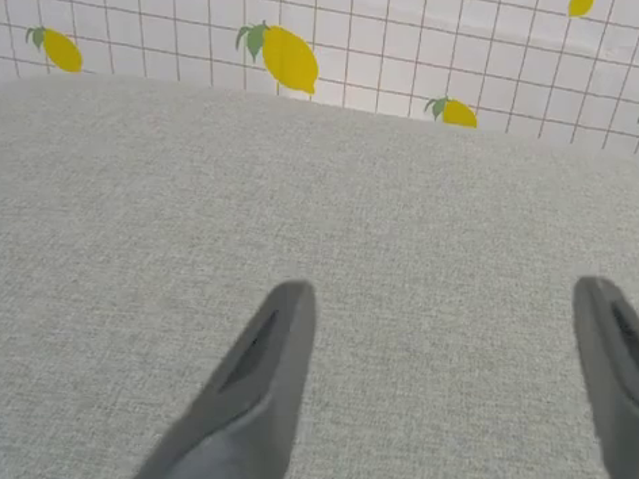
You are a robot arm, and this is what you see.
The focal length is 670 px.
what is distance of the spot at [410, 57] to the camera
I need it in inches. ~36.1 in.
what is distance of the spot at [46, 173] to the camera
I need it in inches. ~14.2 in.
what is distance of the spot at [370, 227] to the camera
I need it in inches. ~12.7 in.
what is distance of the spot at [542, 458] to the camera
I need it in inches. ~8.5 in.
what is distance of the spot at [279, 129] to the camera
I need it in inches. ~16.5 in.
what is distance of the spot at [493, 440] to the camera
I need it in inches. ~8.7 in.
